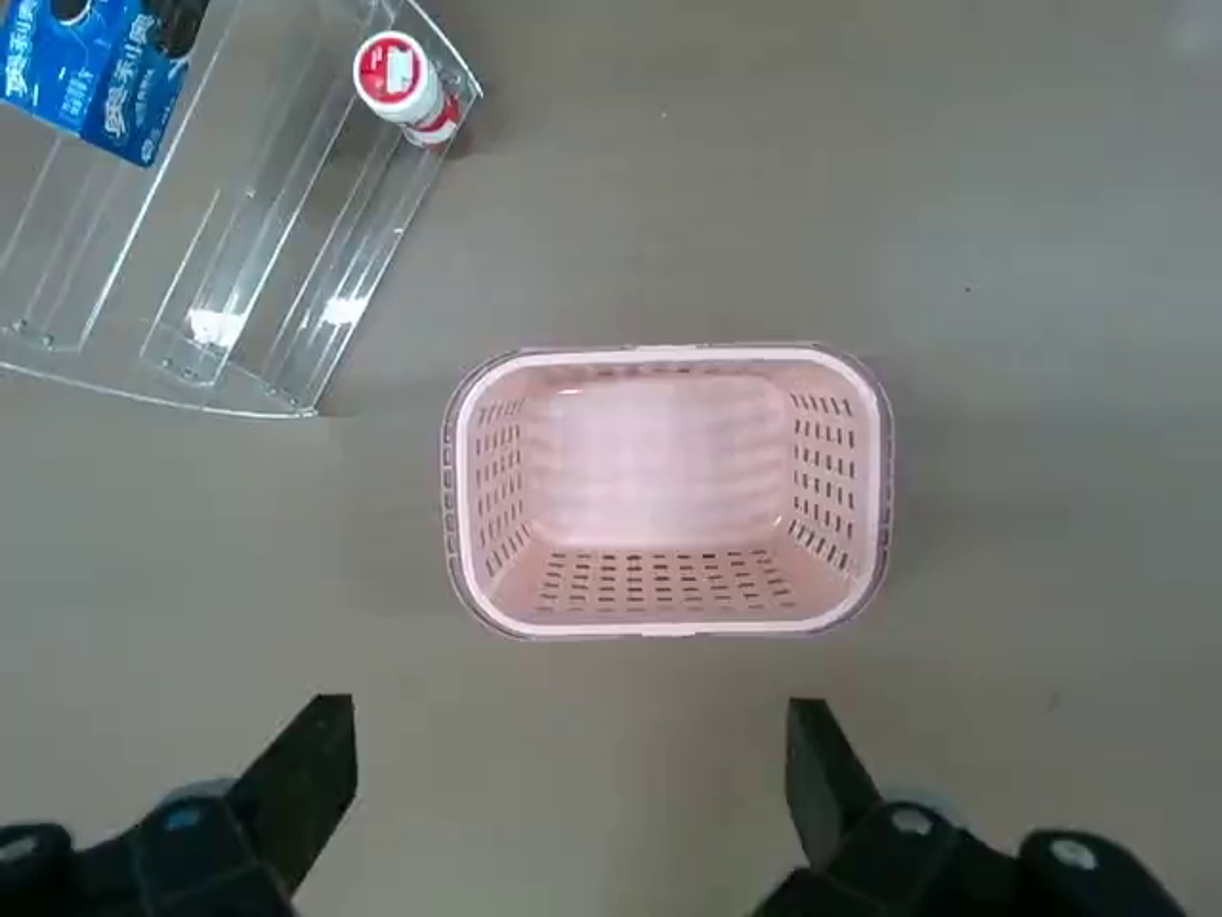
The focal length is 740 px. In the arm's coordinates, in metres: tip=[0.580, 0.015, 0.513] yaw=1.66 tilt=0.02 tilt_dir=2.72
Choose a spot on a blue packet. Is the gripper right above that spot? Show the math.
Blue packet: pixel (96, 67)
Going straight down, the gripper lands at: (610, 461)
Offset right in the image: about -0.260 m
Offset up in the image: about 0.233 m
Image right, in the arm's axes = (cos(yaw), sin(yaw)) = (cos(1.66), sin(1.66)) = (-0.089, 0.996)
Image up, in the arm's axes = (-sin(yaw), cos(yaw)) = (-0.996, -0.089)
Move = offset right * image right + offset up * image up = -0.260 * (-0.089, 0.996) + 0.233 * (-0.996, -0.089) = (-0.209, -0.280) m
New position = tip + move = (0.580, 0.015) + (-0.209, -0.280) = (0.371, -0.265) m
Length of the move = sqrt((-0.209)^2 + (-0.280)^2) = 0.349 m
Lined up (within 0.02 m)? 0.349 >= 0.02, so no
